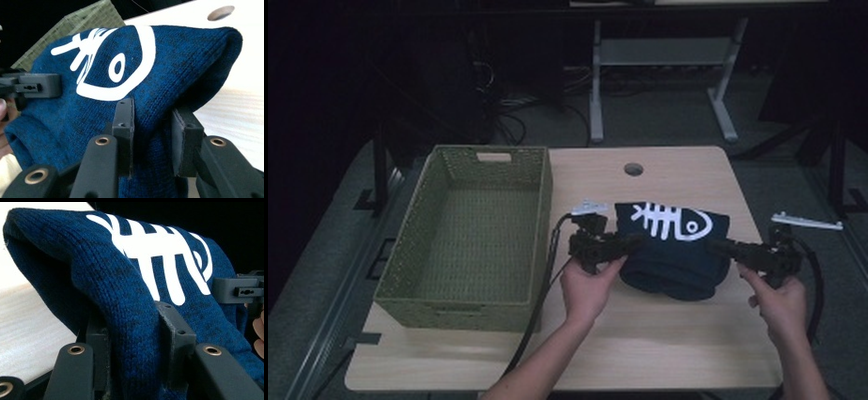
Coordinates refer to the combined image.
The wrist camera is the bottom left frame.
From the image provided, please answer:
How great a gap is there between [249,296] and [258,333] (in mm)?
88

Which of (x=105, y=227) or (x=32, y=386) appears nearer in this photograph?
(x=32, y=386)

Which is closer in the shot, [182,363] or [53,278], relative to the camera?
[182,363]

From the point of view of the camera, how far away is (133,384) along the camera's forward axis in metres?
0.08

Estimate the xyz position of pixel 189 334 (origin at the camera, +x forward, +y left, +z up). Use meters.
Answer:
(0.075, -0.020, -0.012)

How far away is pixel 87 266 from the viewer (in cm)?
7.9

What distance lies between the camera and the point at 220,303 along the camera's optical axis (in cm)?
20.7

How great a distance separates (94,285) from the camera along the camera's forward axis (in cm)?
7.8

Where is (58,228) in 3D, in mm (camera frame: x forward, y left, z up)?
(83, 30, 30)

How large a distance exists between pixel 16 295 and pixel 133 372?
0.648ft

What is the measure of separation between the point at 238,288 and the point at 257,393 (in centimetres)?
16.5

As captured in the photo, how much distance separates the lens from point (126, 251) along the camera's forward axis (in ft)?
0.38

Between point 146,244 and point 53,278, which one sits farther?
point 146,244

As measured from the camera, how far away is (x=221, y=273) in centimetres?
21.3

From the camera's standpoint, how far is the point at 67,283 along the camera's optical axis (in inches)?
3.96

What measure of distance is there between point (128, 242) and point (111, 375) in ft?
0.25

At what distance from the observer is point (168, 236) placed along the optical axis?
15.8cm
